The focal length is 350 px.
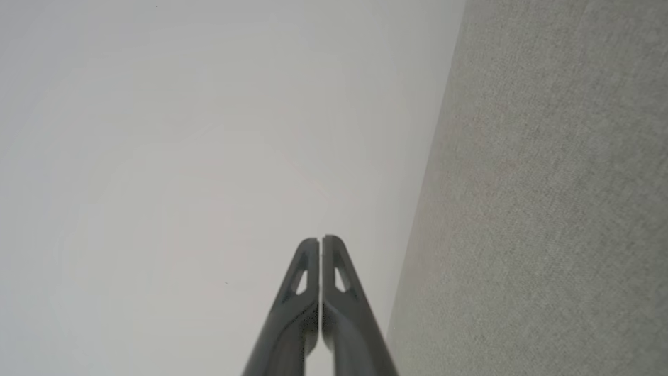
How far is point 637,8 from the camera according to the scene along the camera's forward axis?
0.473 feet

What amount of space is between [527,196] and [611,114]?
0.226ft

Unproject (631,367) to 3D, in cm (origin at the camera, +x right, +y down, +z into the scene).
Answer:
(12.4, 7.5, 14.7)

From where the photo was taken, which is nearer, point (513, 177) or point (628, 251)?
point (628, 251)

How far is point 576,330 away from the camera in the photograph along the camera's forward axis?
0.176m

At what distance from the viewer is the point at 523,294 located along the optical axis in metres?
0.216

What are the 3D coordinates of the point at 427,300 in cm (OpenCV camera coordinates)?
(10.0, 12.0, 37.9)

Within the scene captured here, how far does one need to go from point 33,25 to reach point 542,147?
55.8 cm

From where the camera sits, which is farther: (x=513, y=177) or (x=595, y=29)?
(x=513, y=177)

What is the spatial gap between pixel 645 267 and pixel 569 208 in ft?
0.151

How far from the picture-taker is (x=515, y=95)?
0.231 metres

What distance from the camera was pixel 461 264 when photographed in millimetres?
301

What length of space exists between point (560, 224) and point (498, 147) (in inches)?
3.04

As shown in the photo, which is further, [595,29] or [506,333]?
[506,333]

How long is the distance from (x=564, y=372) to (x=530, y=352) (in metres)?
0.025

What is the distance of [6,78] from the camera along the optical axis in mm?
415

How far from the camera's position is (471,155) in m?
0.290

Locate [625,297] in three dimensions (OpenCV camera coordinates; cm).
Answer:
(12.3, 4.6, 15.0)

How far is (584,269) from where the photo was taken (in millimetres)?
172

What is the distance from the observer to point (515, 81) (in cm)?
23.2

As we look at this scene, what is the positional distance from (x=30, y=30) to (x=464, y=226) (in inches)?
21.55
